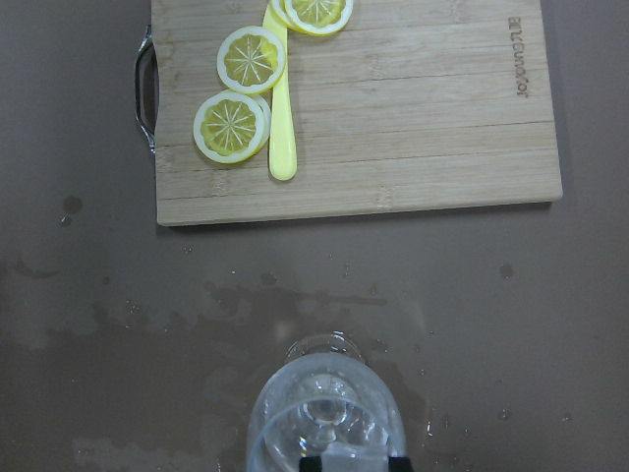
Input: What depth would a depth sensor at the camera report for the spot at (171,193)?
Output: about 37.2 centimeters
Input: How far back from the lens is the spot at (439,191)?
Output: about 36.8 centimeters
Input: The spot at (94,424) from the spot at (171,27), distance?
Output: about 33.8 centimeters
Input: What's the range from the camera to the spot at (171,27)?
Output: about 38.6 centimeters
